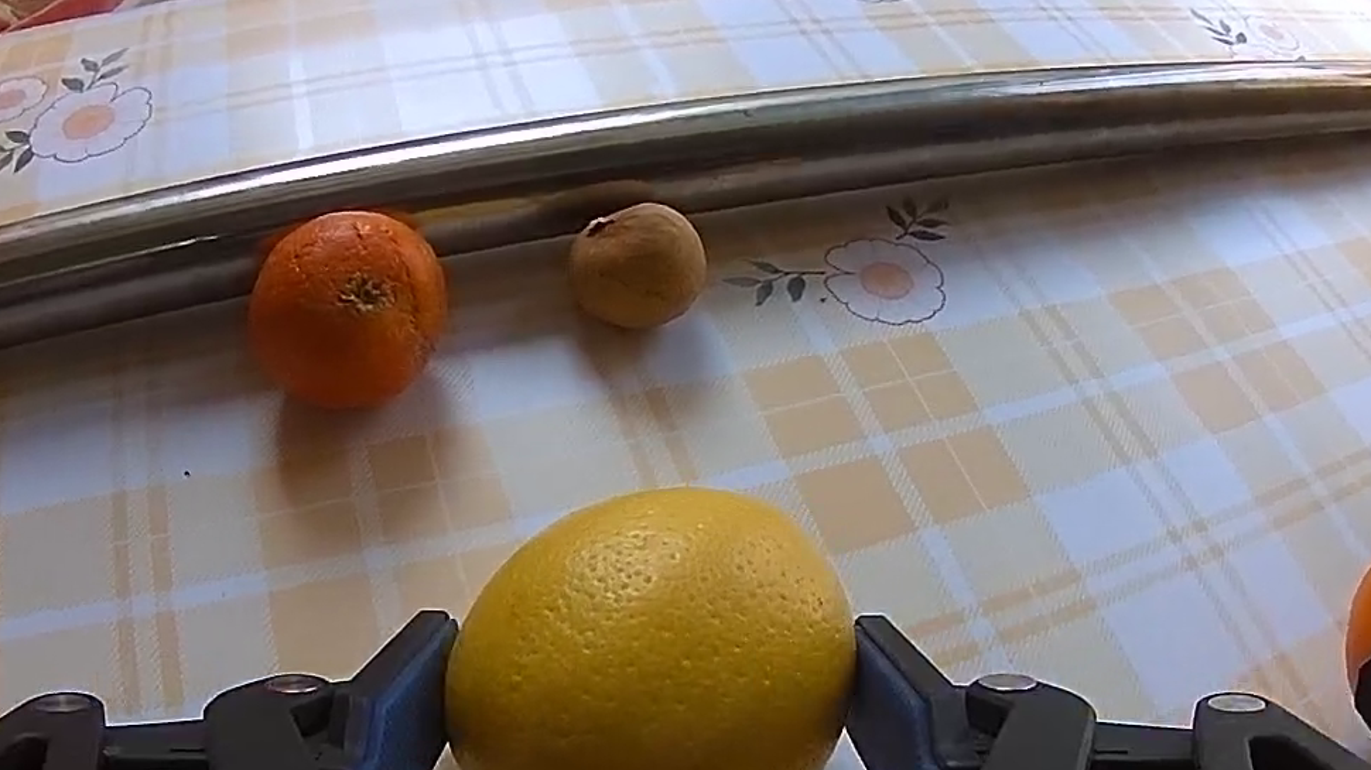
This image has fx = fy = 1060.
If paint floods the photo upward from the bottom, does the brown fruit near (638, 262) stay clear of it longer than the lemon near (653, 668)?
yes
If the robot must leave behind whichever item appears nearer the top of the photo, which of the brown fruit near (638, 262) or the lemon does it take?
the lemon
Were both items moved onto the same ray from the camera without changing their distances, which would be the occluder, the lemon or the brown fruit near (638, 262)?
the lemon
